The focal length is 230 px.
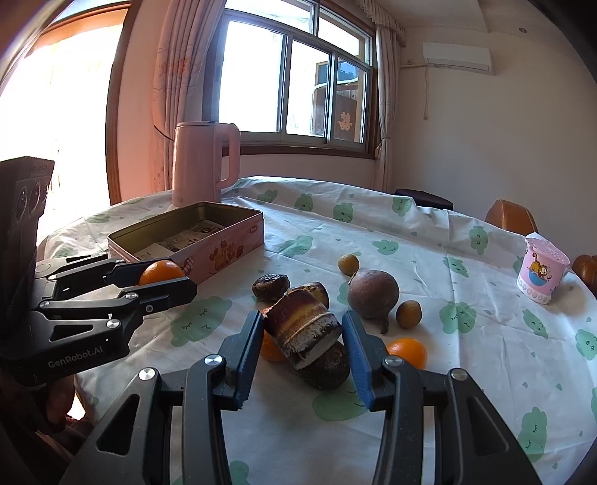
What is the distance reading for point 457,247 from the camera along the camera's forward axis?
1.162 feet

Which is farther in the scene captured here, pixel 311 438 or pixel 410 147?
pixel 410 147

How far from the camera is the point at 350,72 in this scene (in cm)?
168.5

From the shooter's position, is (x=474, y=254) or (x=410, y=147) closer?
(x=474, y=254)

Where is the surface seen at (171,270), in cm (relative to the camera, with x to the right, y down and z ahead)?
(-9.0, 0.9, 14.1)

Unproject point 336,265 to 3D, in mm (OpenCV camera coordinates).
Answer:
(46, 11, 297)

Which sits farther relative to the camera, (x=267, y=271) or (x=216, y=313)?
(x=267, y=271)

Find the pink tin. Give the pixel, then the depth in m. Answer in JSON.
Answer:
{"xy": [208, 257], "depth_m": 0.248}

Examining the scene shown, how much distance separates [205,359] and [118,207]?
57.4 centimetres

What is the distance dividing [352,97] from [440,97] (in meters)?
1.008

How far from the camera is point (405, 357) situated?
0.429 ft

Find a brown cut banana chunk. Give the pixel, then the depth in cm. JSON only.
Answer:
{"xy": [302, 324], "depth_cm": 10.5}

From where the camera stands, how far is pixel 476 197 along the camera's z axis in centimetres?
178.6

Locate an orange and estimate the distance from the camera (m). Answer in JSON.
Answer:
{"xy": [162, 272], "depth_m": 0.138}

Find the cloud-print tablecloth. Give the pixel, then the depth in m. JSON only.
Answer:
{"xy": [466, 298], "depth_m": 0.232}

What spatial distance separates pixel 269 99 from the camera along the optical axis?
132.3 centimetres

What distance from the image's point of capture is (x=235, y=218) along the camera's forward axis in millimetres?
369

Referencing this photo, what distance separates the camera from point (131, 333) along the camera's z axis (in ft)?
0.298

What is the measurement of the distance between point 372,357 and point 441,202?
85.00 inches

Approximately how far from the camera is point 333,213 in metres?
0.469

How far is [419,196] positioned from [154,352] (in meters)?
2.233
